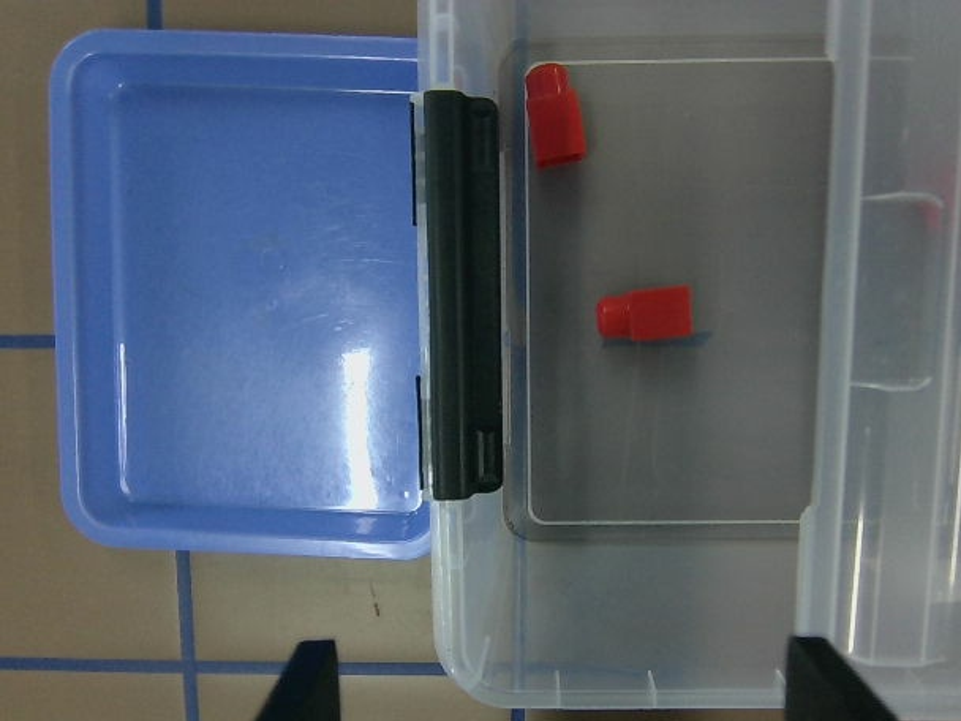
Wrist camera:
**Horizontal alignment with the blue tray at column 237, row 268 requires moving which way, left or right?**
Left

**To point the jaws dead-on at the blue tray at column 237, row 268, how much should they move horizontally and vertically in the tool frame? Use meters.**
0.195 meters left and 0.099 meters up

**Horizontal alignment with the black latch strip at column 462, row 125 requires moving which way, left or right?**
Left

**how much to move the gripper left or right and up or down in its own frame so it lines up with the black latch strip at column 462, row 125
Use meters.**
0.033 meters left and 0.150 meters up

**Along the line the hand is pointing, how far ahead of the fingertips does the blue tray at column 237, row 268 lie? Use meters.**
~0.343 meters

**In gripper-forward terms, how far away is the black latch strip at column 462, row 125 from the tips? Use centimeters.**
~16.7 centimeters

